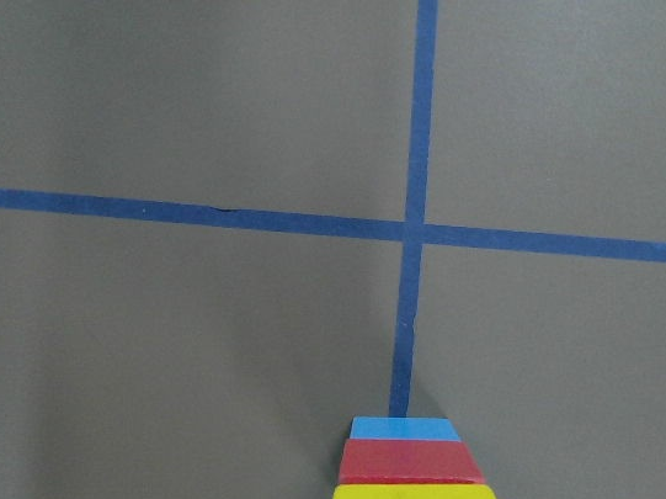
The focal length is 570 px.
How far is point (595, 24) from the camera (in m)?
0.290
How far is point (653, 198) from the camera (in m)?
0.292
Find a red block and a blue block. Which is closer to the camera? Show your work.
Red block: at (372, 461), depth ≈ 21.9 cm
Blue block: at (367, 428), depth ≈ 27.1 cm
Comparison: 21.9 < 27.1
Closer: red block
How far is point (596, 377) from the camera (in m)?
0.293
